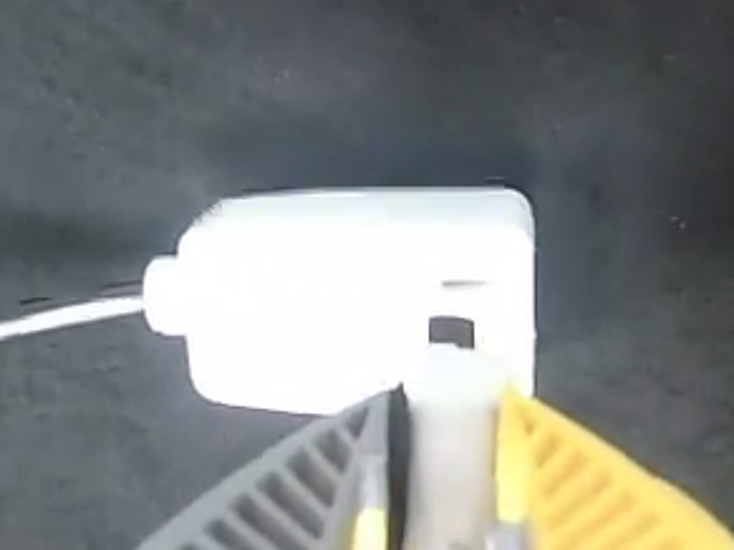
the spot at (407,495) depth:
130 mm
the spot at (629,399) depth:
182 mm
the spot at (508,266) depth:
149 mm
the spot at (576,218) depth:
174 mm
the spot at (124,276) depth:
191 mm
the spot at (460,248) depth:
150 mm
